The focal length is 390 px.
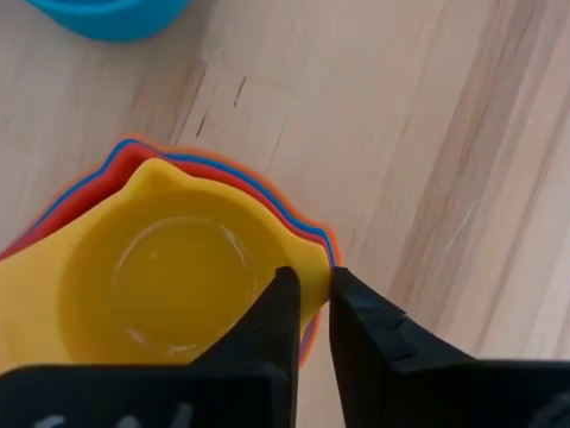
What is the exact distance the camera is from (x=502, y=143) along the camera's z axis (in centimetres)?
17.6

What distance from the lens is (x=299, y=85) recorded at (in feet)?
0.537

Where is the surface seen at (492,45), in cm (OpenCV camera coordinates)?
(9.3, -7.5, 17.3)

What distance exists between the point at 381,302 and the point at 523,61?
6.08 inches

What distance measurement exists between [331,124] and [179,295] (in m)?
0.094

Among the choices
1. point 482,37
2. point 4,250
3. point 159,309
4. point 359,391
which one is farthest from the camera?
point 482,37

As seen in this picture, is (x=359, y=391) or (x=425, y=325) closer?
(x=359, y=391)

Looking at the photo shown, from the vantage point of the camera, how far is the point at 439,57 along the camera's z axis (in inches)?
6.71

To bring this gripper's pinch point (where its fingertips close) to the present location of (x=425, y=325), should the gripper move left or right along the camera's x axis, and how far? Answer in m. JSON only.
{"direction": "right", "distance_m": 0.055}

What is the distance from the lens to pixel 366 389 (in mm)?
73

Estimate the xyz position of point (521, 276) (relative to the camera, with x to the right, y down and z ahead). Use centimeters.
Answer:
(11.0, 2.9, 17.9)

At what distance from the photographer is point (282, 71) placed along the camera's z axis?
163mm

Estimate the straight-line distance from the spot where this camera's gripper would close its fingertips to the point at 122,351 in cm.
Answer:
6.9

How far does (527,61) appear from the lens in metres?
0.175

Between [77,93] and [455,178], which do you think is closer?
[77,93]

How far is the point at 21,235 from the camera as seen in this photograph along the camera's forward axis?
0.499ft

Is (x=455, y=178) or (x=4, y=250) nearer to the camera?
(x=4, y=250)

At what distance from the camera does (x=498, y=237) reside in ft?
0.581

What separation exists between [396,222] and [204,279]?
0.088m

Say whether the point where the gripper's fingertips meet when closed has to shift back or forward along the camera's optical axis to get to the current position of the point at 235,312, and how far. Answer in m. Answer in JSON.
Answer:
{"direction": "forward", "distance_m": 0.025}

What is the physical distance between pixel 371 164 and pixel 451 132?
1.57 inches

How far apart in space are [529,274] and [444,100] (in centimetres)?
9.0

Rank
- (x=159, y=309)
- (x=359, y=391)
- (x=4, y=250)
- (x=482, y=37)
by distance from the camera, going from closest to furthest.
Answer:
(x=359, y=391)
(x=159, y=309)
(x=4, y=250)
(x=482, y=37)

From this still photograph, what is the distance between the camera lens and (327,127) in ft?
0.544

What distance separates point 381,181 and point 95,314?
12.3 cm

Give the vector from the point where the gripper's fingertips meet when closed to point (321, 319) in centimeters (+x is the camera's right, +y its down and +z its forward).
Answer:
(0.7, 2.7, 5.9)

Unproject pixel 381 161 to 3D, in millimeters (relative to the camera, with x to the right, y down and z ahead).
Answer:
(42, -23, 169)
